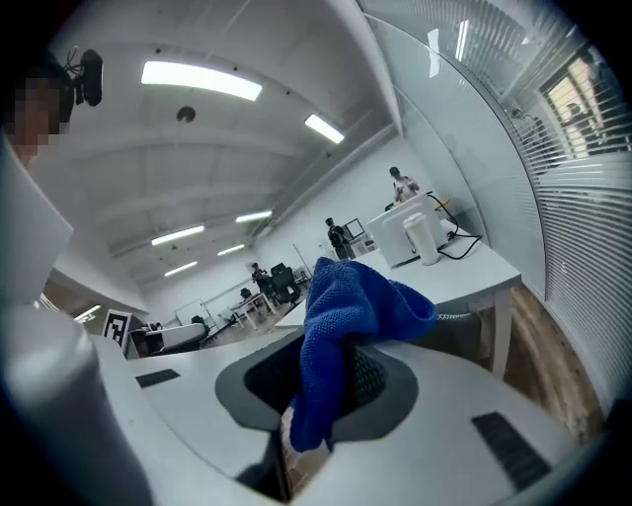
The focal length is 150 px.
depth offset point (x=299, y=246) relative to point (x=247, y=140) (metres) = 3.1
range offset point (x=215, y=298) behind point (x=393, y=252) (metres) = 4.4
point (x=299, y=212) z distance from camera (metres) = 5.2
